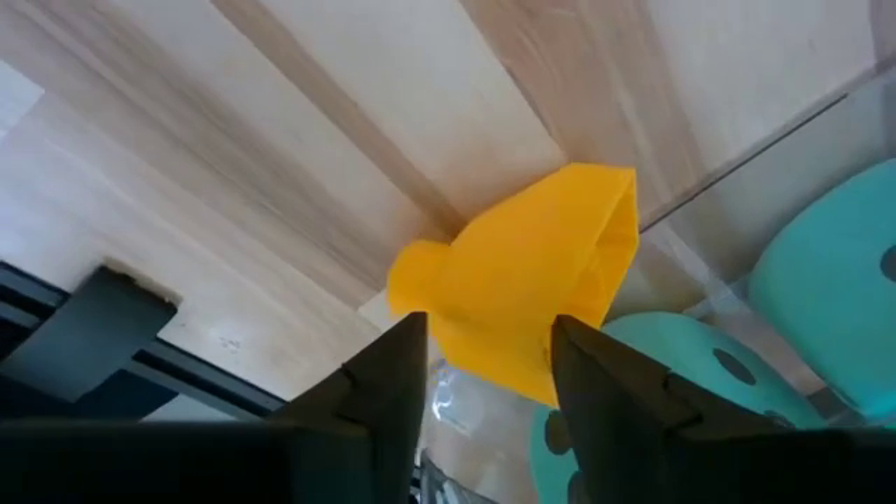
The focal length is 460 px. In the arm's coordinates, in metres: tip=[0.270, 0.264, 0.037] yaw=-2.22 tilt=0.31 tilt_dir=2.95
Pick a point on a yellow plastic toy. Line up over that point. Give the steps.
Yellow plastic toy: at (521, 273)
Where the gripper would land: (482, 301)
Offset right in the picture ≈ 0.011 m
Offset up in the picture ≈ 0.004 m
Picture right, in the arm's axes = (cos(yaw), sin(yaw)) = (cos(-2.22), sin(-2.22)) = (-0.605, -0.797)
Picture up, in the arm's axes = (-sin(yaw), cos(yaw)) = (0.797, -0.605)
Move = offset right * picture right + offset up * picture up = 0.011 * (-0.605, -0.797) + 0.004 * (0.797, -0.605) = (-0.003, -0.011) m
New position = tip + move = (0.270, 0.264) + (-0.003, -0.011) = (0.267, 0.253) m
Length of the move = sqrt((-0.003)^2 + (-0.011)^2) = 0.011 m
Lined up already (within 0.02 m)? 0.011 < 0.02, so yes
